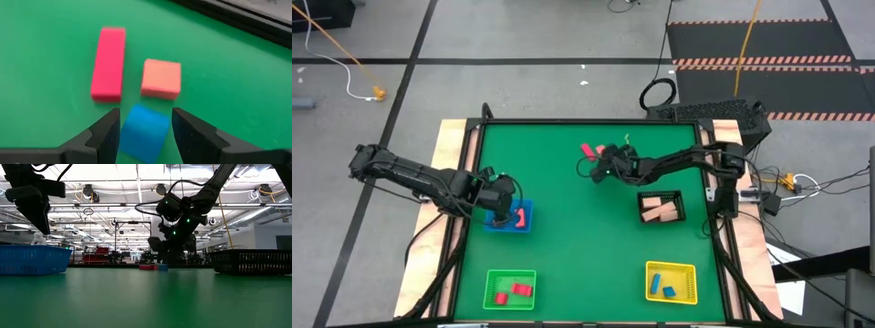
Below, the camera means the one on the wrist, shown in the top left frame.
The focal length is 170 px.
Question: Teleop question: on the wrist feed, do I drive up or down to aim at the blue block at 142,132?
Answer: Down.

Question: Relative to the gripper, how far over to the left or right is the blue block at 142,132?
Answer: 1 mm left.

